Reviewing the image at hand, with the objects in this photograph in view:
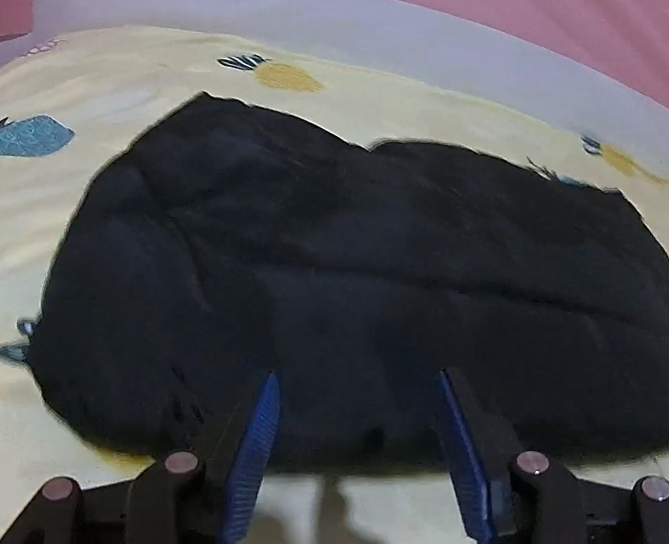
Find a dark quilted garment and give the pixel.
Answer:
[360, 289]

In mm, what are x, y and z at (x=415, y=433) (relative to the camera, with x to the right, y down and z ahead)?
(30, 62, 157)

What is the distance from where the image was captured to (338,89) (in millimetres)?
654

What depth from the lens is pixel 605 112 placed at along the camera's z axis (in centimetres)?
75.1

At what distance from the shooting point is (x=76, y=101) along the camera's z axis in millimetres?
435

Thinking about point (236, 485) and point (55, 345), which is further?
point (55, 345)

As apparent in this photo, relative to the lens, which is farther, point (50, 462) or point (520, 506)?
point (50, 462)

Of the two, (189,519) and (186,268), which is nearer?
(189,519)

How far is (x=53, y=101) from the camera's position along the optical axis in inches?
16.61

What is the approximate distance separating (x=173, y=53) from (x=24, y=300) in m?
0.521

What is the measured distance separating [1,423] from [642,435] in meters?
0.335

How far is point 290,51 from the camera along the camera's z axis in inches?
27.85

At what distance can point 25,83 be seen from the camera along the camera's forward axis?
1.433 ft

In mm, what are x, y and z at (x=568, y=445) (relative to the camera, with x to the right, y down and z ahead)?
(110, 83, 173)

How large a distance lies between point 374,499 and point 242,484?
14.1 cm

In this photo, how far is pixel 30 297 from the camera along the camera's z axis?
230 mm

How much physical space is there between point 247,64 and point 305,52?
0.129 meters

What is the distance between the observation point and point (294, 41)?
0.696 m
